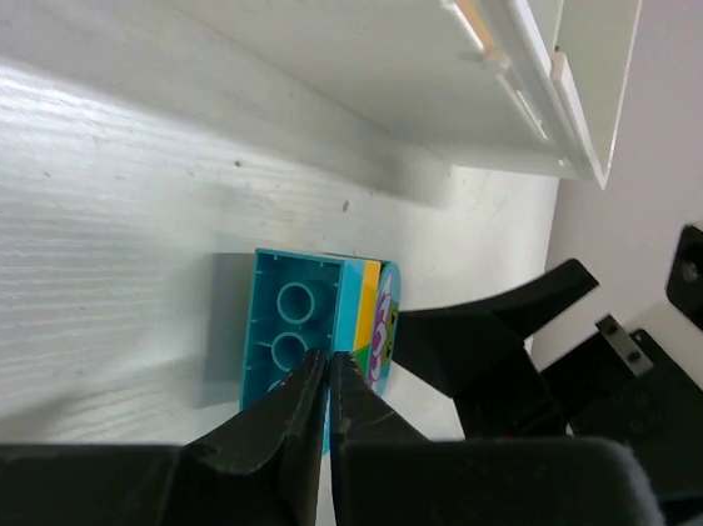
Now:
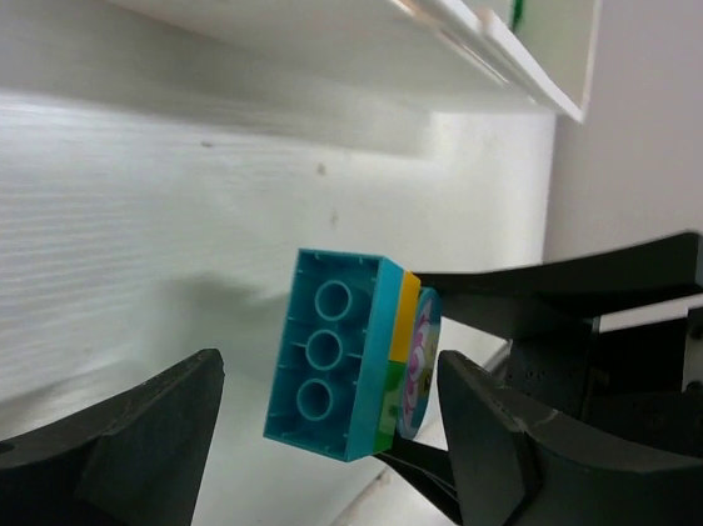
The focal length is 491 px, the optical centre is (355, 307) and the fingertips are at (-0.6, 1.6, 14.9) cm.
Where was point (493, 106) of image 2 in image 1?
[519, 164]
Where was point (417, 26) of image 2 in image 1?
[483, 65]
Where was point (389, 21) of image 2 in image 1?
[455, 56]
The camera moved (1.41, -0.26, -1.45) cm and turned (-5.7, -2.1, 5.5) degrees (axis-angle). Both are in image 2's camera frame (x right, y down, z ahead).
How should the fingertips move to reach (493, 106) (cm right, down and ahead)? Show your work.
Same point in image 1: (519, 164)
Lens distortion: small
With the camera's turn undone = (519, 164) rotated by (5.7, 2.1, -5.5) degrees = (528, 90)
Parallax in x = 528 - 493 = 35 px
Pixels from centre = 528 - 355 = 173 px
Depth = (focal length × move right - pixels from centre × move ahead) / parallax = (491 × 1.41 - 173 × (-1.45)) / 35 = (692.31 - (-250.85)) / 35 = 943.16 / 35 = 26.9 cm
Right of the camera = (x - centre x) × depth / focal length = (493 - 355) × 26.9 / 491 = 7.6 cm
Down from the camera = (y - centre y) × depth / focal length = (106 - 307) × 26.9 / 491 = -11.0 cm
Offset = (right, down, depth) - fingertips = (7.6, -11.0, 26.9) - (-0.6, 1.6, 14.9) = (8.2, -12.6, 12.0) cm
Is that point where the fingertips would close? no
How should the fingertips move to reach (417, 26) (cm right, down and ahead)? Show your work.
Same point in image 1: (483, 65)
Lens distortion: small
With the camera's turn undone = (483, 65) rotated by (5.7, 2.1, -5.5) degrees = (483, -15)
Parallax in x = 483 - 417 = 66 px
Pixels from centre = 483 - 355 = 128 px
Depth = (focal length × move right - pixels from centre × move ahead) / parallax = (491 × 1.41 - 128 × (-1.45)) / 66 = (692.31 - (-185.6)) / 66 = 877.91 / 66 = 13.3 cm
Right of the camera = (x - centre x) × depth / focal length = (417 - 355) × 13.3 / 491 = 1.7 cm
Down from the camera = (y - centre y) × depth / focal length = (26 - 307) × 13.3 / 491 = -7.6 cm
Offset = (right, down, depth) - fingertips = (1.7, -7.6, 13.3) - (-0.6, 1.6, 14.9) = (2.3, -9.2, -1.6) cm
Is that point where the fingertips would close? no
